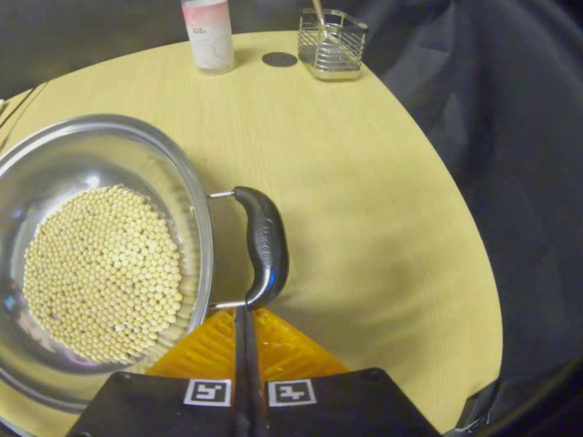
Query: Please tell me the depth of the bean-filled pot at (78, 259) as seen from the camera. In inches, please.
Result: 7 inches
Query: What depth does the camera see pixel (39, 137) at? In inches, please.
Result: 6 inches
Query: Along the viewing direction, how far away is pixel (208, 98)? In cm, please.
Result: 31 centimetres
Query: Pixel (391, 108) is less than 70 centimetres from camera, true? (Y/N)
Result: Y
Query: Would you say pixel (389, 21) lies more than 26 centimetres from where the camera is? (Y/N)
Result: Y
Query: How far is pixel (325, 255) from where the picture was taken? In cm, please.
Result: 23 centimetres
